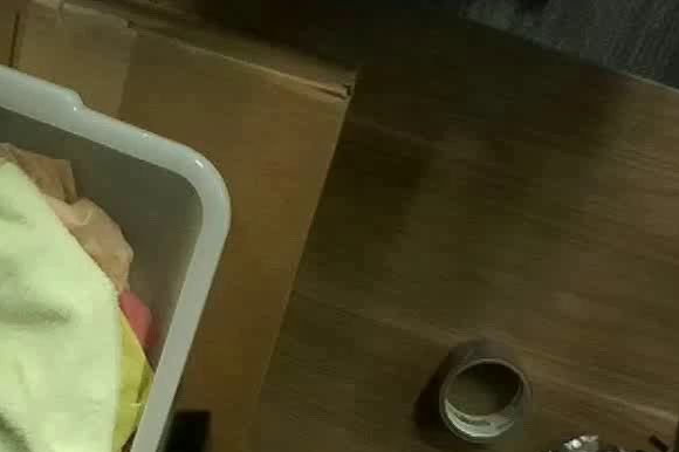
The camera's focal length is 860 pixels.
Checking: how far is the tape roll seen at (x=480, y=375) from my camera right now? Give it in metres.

Roughly 0.831 m.

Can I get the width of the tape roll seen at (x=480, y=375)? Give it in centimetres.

Just about 8.7 cm.

